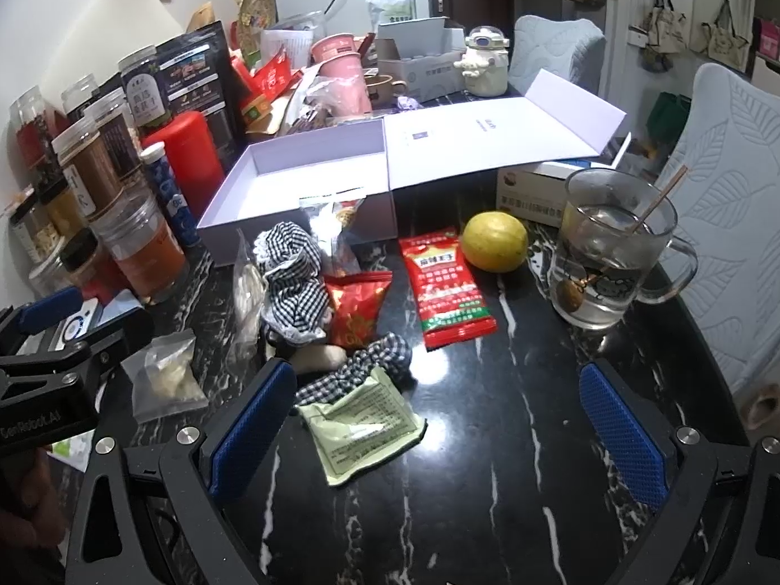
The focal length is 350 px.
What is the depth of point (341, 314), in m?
0.242
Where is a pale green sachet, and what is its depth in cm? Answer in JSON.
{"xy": [362, 426], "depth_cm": 20.0}
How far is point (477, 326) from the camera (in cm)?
27.3
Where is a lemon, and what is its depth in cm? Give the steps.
Location: (495, 242)
Opposite edges: (460, 236), (527, 247)
Span in the image = sqrt((527 - 460)^2 + (247 - 236)^2) = 68 px
True span: about 6.0 cm
Depth = focal length * true span / span in the image = 350 * 6.0 / 68 = 30.9 cm
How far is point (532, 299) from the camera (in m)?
0.296
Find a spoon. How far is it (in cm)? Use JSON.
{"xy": [573, 295], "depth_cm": 24.9}
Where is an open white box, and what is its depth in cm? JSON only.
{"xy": [287, 178], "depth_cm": 47.9}
